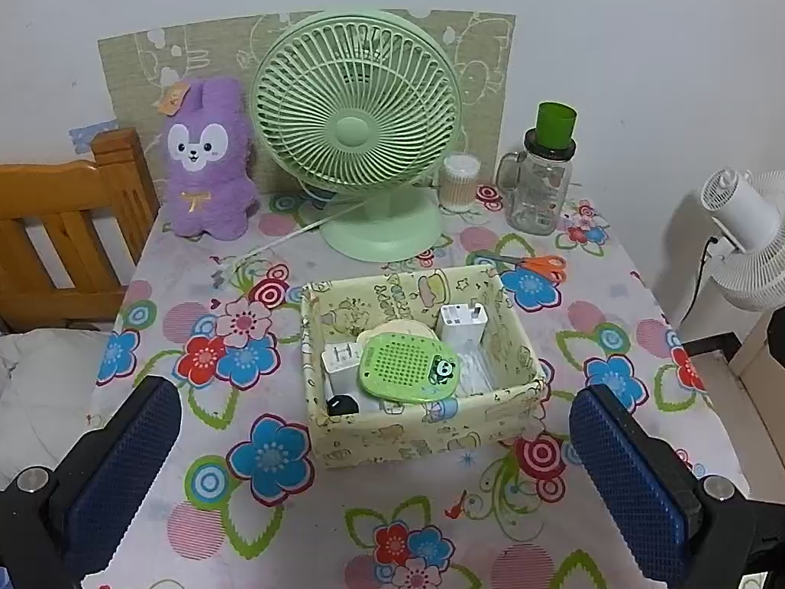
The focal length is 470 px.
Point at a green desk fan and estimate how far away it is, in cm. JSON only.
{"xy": [356, 96], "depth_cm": 42.2}
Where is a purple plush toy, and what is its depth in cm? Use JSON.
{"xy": [211, 192], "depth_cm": 60.7}
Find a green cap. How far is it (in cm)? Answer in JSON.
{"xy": [555, 120], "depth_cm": 54.9}
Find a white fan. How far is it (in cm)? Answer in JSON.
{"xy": [771, 217], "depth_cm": 63.2}
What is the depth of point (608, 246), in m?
0.637
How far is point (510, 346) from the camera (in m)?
0.416
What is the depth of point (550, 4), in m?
0.575
